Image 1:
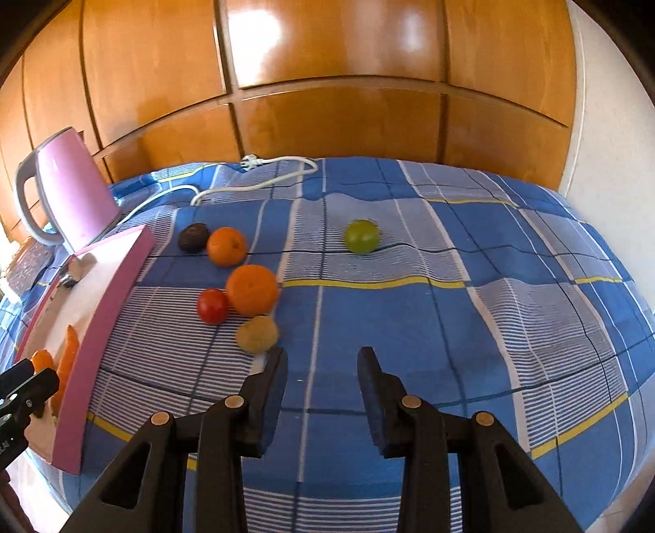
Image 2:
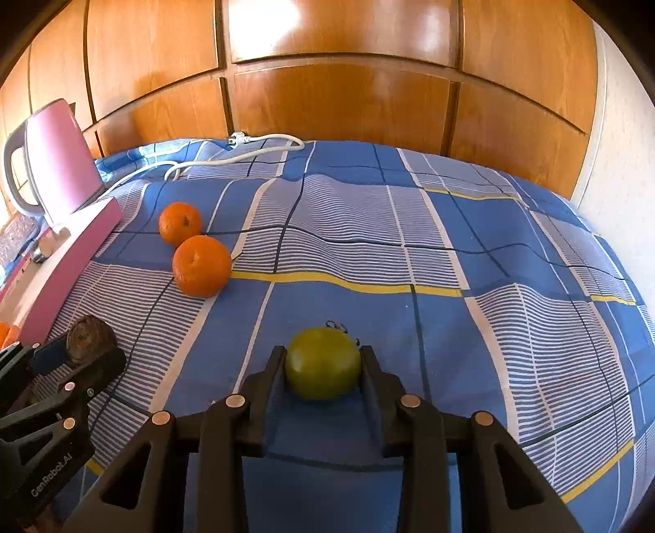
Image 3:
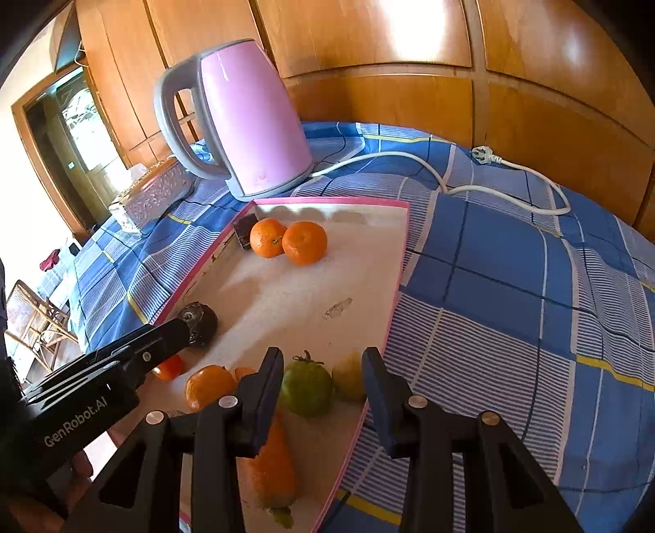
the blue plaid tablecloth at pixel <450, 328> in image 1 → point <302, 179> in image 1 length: 29.4 cm
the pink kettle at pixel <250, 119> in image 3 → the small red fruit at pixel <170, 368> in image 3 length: 29.6 cm
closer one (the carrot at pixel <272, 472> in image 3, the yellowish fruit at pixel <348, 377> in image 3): The carrot
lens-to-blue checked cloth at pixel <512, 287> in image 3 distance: 17.6 cm
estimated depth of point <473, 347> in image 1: 15.0 cm
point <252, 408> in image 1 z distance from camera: 7.4 cm
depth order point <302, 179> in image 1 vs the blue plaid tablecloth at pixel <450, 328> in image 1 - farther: Point <302, 179> in image 1
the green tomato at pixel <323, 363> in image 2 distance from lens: 9.8 cm
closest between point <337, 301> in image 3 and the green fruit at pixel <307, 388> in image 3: The green fruit at pixel <307, 388> in image 3
